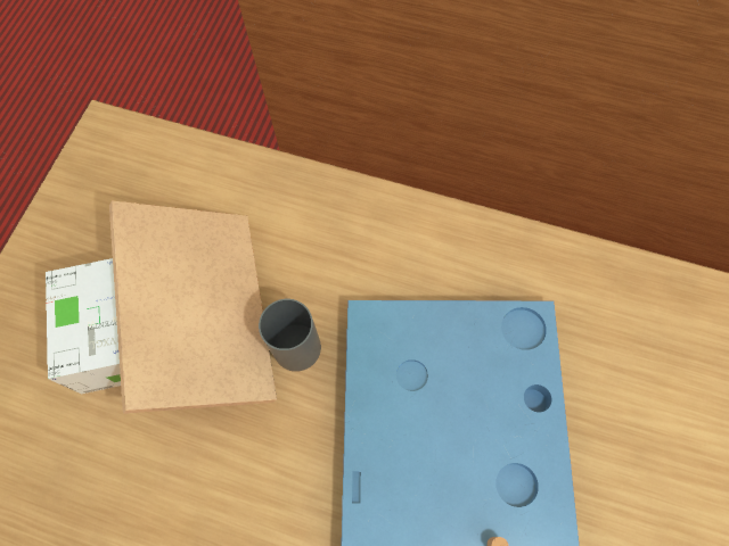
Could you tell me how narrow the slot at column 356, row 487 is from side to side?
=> 0.006 meters
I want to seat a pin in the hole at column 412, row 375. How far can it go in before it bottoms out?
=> 0.004 meters
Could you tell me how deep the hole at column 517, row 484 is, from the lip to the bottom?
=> 0.010 meters
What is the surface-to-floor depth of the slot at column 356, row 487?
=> 0.004 meters
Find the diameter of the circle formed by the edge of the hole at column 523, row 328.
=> 0.034 meters
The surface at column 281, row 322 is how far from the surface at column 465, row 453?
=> 0.172 meters
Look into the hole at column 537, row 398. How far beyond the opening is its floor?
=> 0.017 meters
